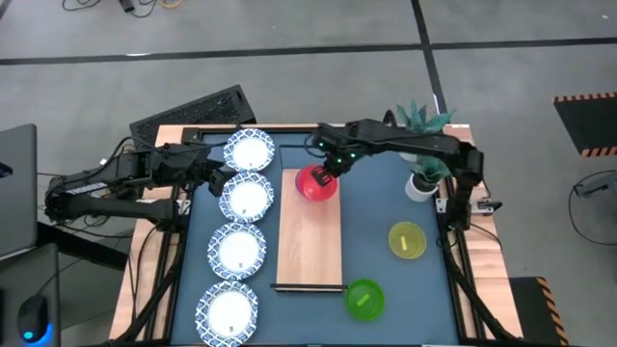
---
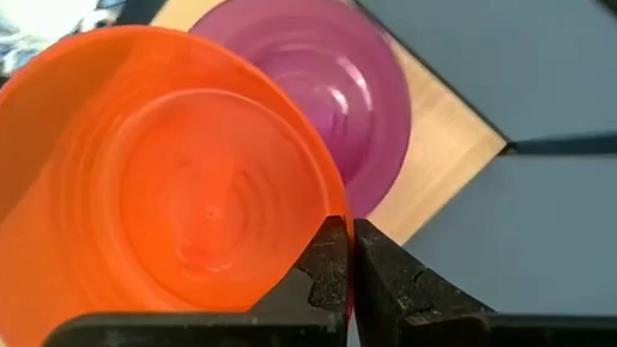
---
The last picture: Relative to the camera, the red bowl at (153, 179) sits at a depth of 14.4 centimetres.
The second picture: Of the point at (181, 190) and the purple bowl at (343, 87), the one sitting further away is the purple bowl at (343, 87).
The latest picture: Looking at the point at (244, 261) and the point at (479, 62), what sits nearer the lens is the point at (244, 261).
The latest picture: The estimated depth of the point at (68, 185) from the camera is 13.6 centimetres.
